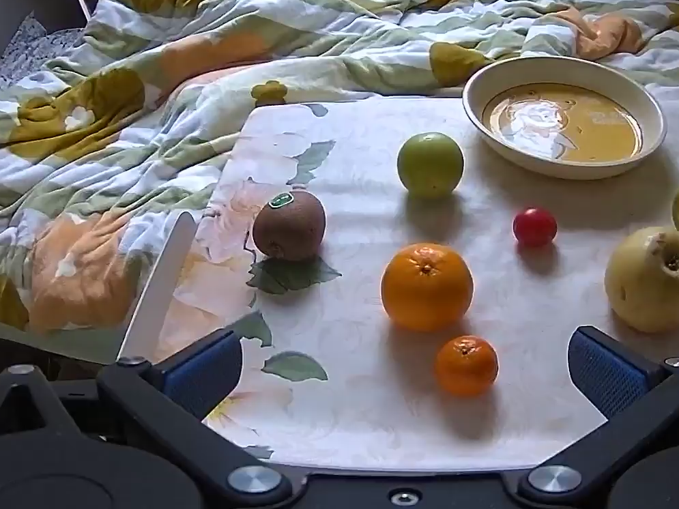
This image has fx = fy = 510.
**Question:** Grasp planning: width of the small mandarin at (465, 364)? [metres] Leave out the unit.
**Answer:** 0.037

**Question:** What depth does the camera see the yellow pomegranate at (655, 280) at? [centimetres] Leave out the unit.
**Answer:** 28.4

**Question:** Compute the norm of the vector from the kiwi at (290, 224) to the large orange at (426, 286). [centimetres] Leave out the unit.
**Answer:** 11.5

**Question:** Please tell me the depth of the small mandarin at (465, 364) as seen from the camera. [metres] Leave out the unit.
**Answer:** 0.278

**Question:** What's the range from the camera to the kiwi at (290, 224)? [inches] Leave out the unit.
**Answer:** 14.0

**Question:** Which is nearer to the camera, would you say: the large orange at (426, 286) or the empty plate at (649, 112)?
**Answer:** large orange

